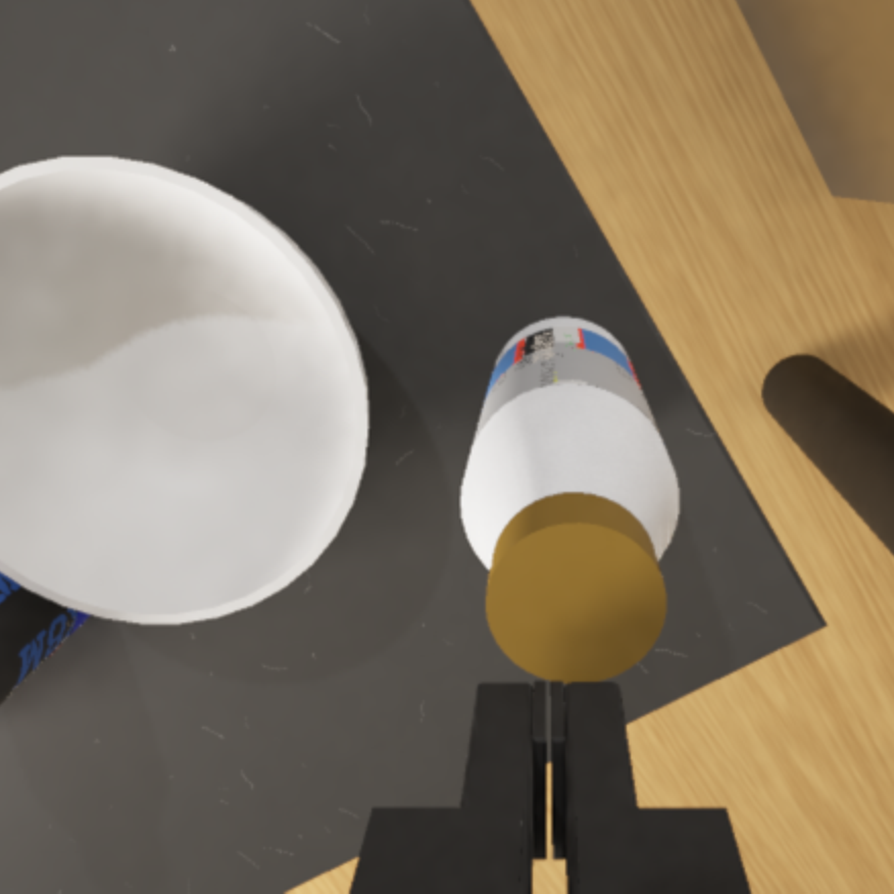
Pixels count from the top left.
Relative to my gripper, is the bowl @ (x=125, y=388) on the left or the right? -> That's left.
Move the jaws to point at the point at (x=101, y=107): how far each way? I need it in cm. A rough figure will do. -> Move 13 cm left and 11 cm up.
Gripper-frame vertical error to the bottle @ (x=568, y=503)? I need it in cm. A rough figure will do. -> Approximately 4 cm up.
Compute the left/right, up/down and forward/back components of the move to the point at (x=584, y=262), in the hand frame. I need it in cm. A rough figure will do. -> 1 cm right, 7 cm up and 14 cm forward.
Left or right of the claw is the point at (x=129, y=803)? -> left
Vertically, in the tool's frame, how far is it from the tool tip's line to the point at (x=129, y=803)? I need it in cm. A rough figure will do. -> Moving 14 cm down aligns it.
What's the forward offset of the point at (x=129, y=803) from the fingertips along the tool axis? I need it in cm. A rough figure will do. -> About 15 cm.
